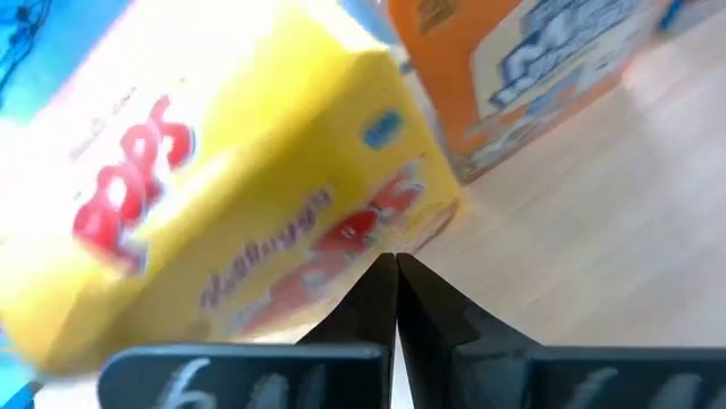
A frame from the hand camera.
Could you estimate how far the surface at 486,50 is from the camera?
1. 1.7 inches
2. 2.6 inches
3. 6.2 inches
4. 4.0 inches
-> 2
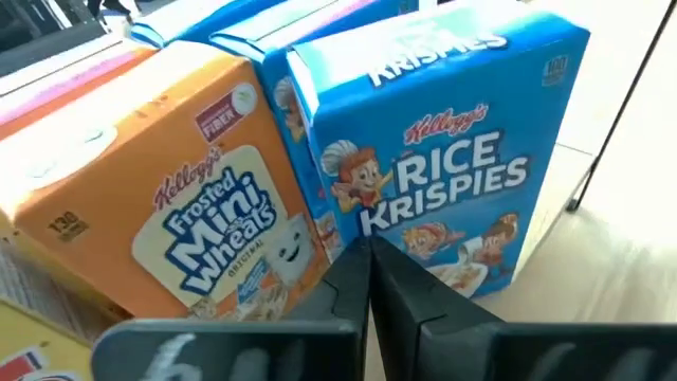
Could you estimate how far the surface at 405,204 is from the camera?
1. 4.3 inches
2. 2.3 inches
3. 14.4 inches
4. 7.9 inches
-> 1
